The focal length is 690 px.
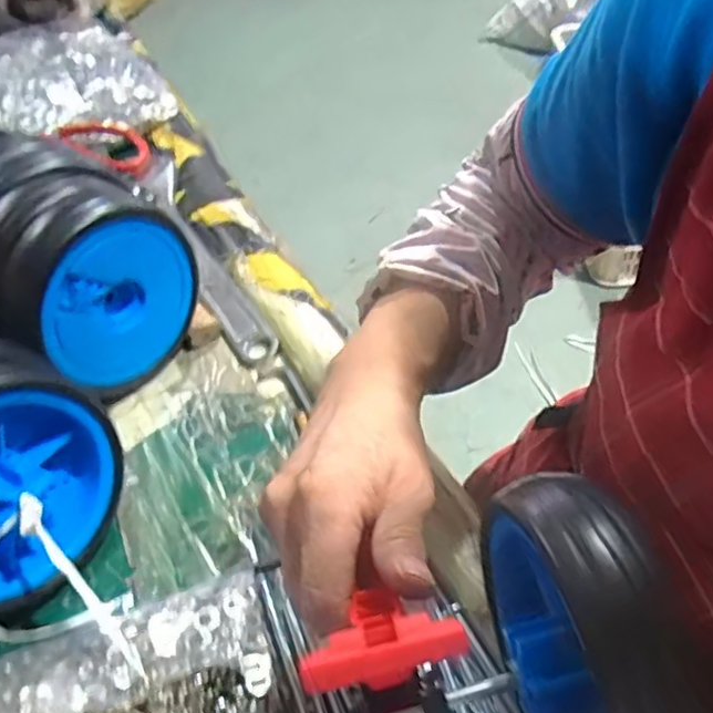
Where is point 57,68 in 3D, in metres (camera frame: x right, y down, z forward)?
(-0.299, -0.286, 0.746)

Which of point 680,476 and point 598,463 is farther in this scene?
point 598,463

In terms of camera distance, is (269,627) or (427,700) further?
(269,627)

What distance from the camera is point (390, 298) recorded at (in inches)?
14.70

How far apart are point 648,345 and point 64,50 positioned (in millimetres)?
708

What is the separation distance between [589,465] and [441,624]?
0.451ft

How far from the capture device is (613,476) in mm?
304

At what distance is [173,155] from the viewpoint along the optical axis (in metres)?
0.692

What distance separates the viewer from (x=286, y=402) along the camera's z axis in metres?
0.496

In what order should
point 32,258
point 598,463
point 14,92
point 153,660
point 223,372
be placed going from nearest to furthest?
1. point 598,463
2. point 153,660
3. point 32,258
4. point 223,372
5. point 14,92

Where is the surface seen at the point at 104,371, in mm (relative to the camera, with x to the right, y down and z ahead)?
(-169, 13, 479)

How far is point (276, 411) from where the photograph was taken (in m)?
0.495

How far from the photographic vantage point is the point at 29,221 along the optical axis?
44.5 centimetres

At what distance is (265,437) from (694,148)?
0.332 metres

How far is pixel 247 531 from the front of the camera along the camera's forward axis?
43.0 centimetres

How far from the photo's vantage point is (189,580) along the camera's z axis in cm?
40.5

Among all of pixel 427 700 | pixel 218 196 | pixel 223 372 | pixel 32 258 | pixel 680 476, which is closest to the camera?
pixel 427 700

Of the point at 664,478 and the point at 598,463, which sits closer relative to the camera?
the point at 664,478

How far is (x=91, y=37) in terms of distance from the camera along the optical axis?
807 mm

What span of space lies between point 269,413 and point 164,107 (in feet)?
1.328

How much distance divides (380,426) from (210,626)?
0.166m

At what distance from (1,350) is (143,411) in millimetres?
122

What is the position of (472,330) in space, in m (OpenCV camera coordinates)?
(0.063, -0.012, 0.367)
